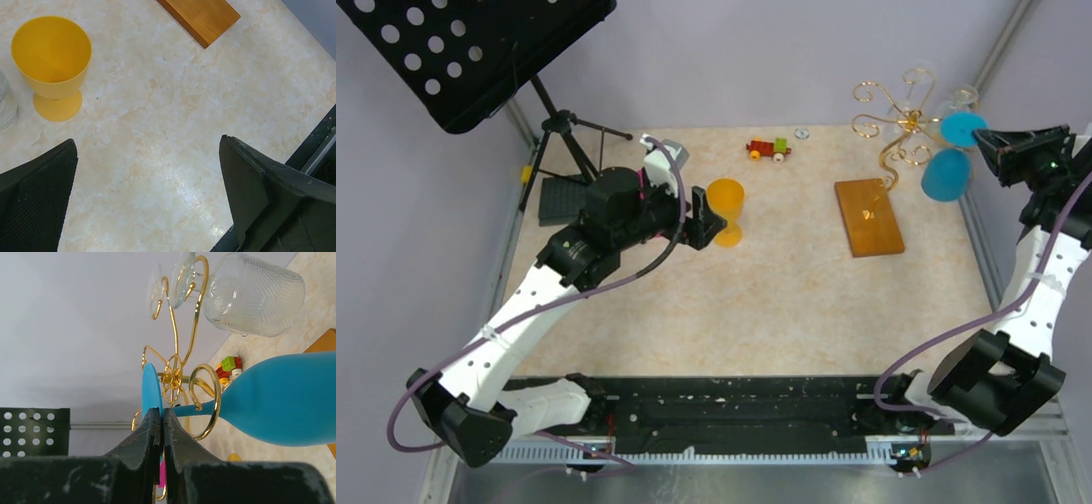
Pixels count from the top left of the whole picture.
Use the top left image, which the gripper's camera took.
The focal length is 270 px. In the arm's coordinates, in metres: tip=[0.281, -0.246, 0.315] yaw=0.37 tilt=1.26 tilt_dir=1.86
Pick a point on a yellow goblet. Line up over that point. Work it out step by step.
Yellow goblet: at (51, 59)
Going straight down, the gripper lands at: (102, 191)
Offset right in the image ≈ -0.088 m
Offset up in the image ≈ 0.160 m
Image right, in the arm's axes = (cos(yaw), sin(yaw)) = (cos(0.37), sin(0.37)) = (0.932, 0.362)
Image up, in the arm's axes = (-sin(yaw), cos(yaw)) = (-0.362, 0.932)
Move = offset right · image right + offset up · image up = -0.088 · (0.932, 0.362) + 0.160 · (-0.362, 0.932) = (-0.140, 0.117) m
Goal = tip + move = (0.281, -0.246) + (-0.140, 0.117) = (0.141, -0.129) m
Distance to move = √((-0.140)² + 0.117²) = 0.182 m
Lined up to begin with (within 0.02 m)? 0.182 ≥ 0.02, so no
